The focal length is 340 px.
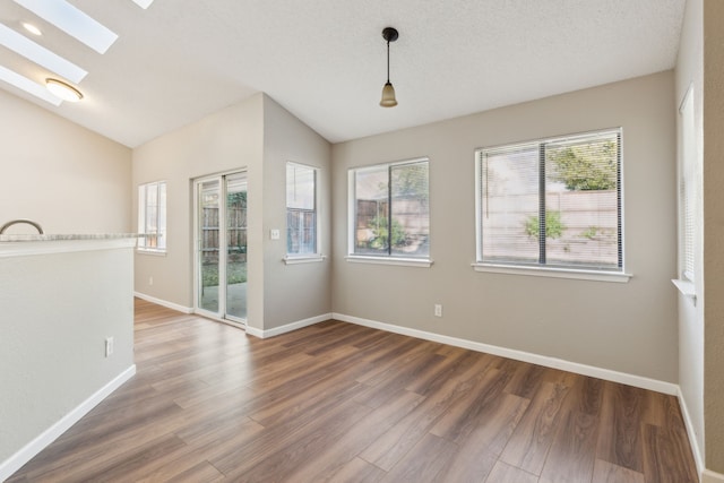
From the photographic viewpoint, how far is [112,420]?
2.23 meters

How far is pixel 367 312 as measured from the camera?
4.49 metres

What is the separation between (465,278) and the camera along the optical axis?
3.62 meters

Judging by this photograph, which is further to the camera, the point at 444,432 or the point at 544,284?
the point at 544,284

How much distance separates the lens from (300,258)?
4363 millimetres

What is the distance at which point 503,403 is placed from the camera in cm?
248

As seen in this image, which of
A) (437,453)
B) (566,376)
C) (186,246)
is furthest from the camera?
(186,246)

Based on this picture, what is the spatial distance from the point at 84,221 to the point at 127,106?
247 centimetres

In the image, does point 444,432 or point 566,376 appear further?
point 566,376

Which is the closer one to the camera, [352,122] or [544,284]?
[544,284]

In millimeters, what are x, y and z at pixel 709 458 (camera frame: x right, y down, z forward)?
(1637, 1022, 1609)

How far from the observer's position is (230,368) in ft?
10.2

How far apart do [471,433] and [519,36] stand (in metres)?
2.76

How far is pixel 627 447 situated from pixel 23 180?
7.84 metres

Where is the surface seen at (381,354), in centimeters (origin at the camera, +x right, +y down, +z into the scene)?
(20, 114, 346)

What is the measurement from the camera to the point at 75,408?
7.14ft

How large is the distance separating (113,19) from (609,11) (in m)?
3.93

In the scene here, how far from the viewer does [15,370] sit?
5.80ft

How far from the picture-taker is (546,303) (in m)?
3.12

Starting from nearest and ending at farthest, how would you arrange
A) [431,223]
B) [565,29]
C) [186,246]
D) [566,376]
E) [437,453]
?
[437,453], [565,29], [566,376], [431,223], [186,246]

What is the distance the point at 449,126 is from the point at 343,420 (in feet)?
9.97

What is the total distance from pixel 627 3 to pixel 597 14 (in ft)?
0.50

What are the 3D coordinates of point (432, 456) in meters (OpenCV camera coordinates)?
(0.39, 1.19, 1.90)
